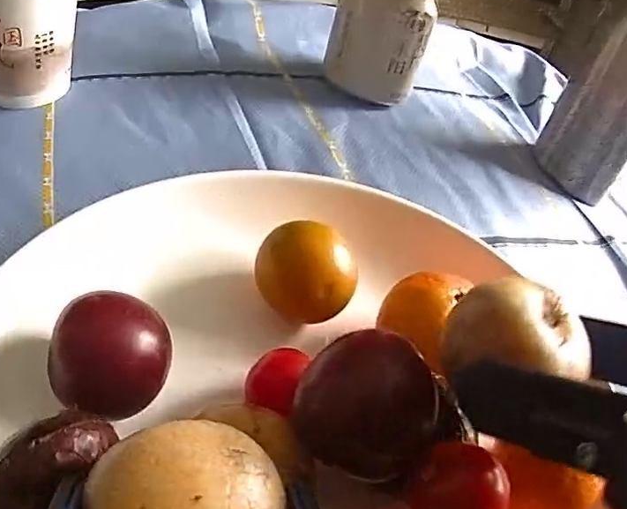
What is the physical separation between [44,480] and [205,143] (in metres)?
0.213

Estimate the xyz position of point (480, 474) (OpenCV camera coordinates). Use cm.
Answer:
(4.6, 5.4, 12.8)

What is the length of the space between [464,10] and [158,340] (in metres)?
1.360

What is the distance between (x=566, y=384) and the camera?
107 mm

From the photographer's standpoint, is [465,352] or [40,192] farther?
[40,192]

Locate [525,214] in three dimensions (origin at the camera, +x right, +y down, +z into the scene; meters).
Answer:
(0.136, -0.030, 0.330)

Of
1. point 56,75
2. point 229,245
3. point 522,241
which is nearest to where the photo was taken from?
point 229,245

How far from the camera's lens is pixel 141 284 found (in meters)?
0.189

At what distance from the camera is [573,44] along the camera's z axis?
148.1 centimetres

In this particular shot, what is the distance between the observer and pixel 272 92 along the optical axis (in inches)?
13.65

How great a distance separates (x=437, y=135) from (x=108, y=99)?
216 mm

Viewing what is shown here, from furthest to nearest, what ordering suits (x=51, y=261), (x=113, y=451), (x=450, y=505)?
(x=51, y=261) > (x=450, y=505) > (x=113, y=451)

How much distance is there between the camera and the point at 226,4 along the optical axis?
40.4 centimetres

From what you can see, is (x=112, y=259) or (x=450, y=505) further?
(x=112, y=259)

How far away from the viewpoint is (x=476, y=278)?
0.746 feet

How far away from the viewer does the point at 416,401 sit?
0.135m

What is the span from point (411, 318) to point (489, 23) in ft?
4.539

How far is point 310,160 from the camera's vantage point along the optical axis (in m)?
0.300

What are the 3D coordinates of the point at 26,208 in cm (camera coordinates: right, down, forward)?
(-12.9, -2.5, 22.3)

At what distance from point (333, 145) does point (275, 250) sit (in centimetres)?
14.5

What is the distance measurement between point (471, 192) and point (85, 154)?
0.223 meters

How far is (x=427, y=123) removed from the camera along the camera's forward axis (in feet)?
1.227

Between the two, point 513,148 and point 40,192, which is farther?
point 513,148
